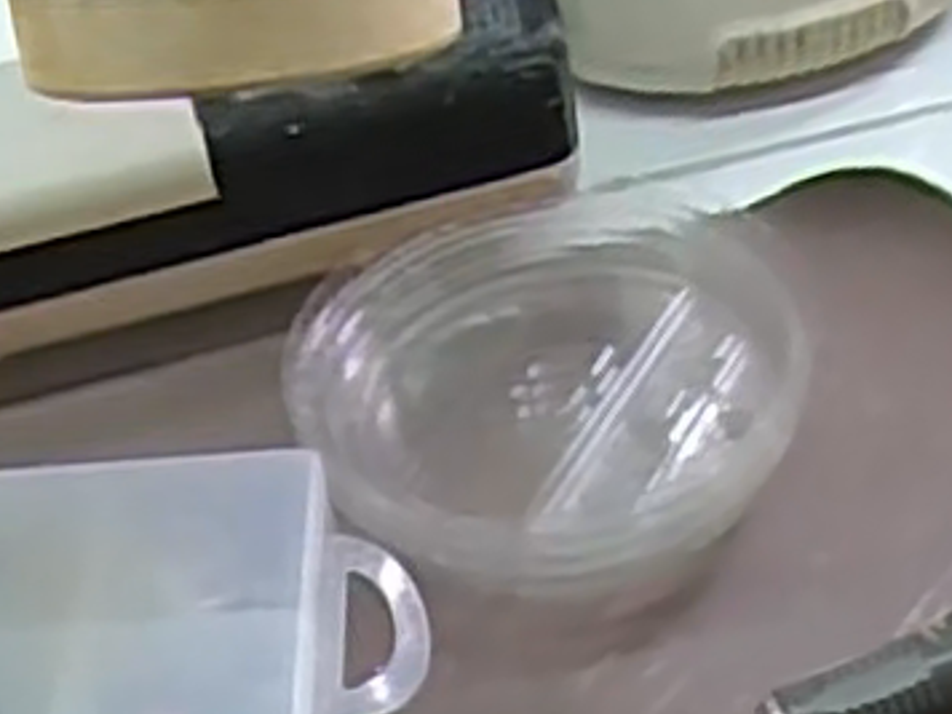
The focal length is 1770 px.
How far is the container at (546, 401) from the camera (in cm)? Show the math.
Edges: (282, 397), (807, 397)
True size: about 9.8 cm
Apparent size = 807 - 282 = 525 px
Distance from the camera = focal length * true size / apparent size = 1770 * 9.8 / 525 = 33.0 cm
